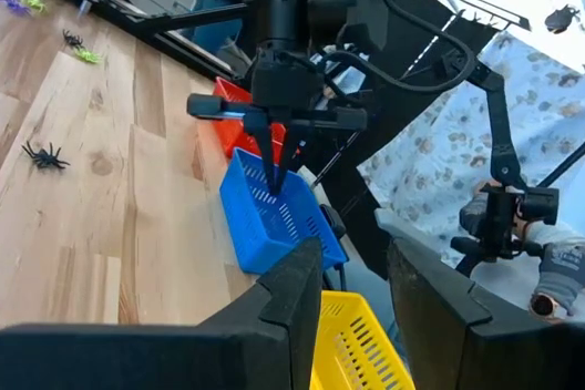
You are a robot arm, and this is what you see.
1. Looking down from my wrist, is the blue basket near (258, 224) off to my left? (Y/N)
Y
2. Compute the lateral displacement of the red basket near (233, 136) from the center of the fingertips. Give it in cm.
left: 14.6 cm
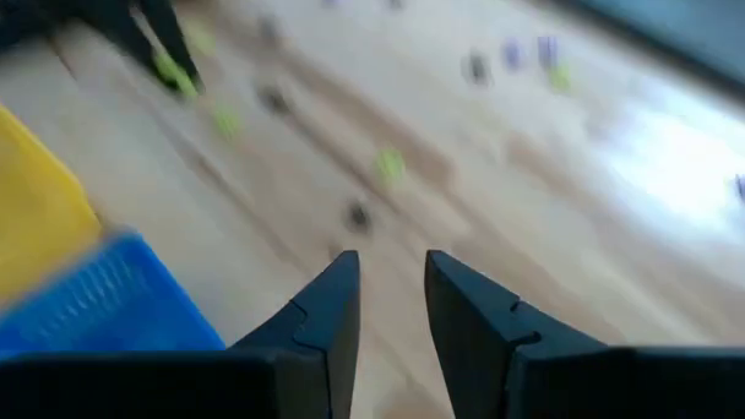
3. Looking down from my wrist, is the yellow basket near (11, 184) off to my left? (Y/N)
Y
